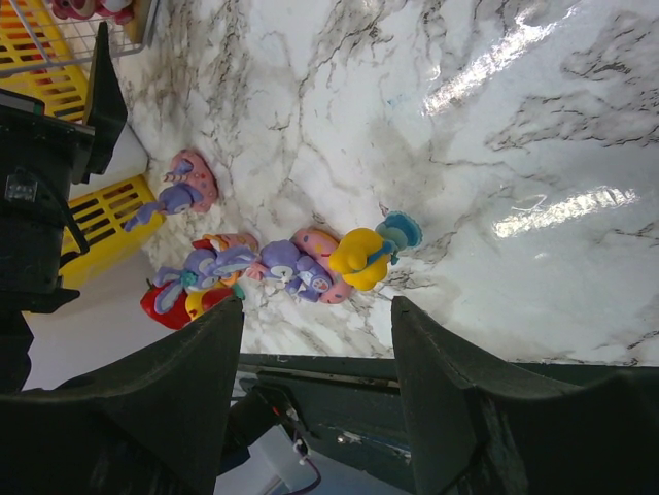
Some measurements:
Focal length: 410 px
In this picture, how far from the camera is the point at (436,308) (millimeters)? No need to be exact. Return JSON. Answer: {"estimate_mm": 252}
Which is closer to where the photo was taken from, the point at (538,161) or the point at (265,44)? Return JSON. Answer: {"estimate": "point at (538,161)"}
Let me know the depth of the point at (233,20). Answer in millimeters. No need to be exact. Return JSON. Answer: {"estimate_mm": 264}
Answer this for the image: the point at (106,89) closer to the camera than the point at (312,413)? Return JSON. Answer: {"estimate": true}
